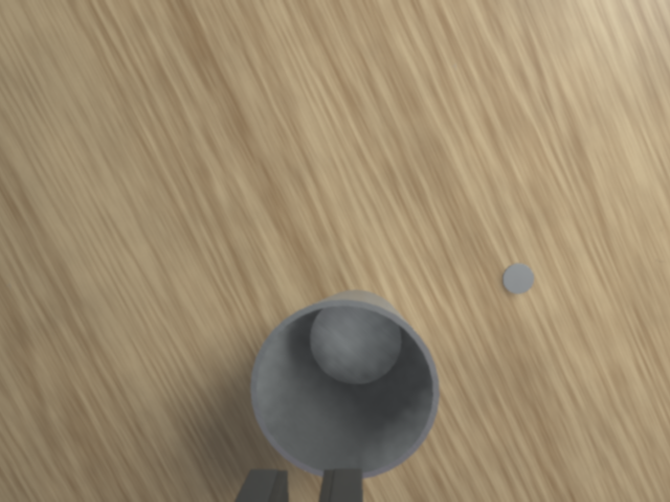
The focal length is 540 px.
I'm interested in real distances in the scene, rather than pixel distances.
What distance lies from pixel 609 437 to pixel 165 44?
14.59 inches

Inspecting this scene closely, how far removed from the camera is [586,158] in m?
0.31

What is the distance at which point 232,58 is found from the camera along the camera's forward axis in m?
0.33

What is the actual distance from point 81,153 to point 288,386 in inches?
7.66

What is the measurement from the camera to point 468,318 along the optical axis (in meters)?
0.33

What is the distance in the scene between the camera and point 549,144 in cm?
31.5

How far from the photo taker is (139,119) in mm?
339

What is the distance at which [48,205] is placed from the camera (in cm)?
35.2

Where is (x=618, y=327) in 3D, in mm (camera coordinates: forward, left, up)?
(325, -177, -48)

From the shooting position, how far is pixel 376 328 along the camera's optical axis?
337 mm

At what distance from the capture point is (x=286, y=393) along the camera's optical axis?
0.29m

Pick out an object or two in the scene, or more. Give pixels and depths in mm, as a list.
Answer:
- cup [345, 386]: 340 mm
- coin [518, 278]: 326 mm

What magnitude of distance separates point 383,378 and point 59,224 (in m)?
0.23

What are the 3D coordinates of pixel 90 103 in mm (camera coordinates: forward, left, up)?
(341, 149, 91)

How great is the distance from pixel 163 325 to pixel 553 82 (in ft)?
0.94
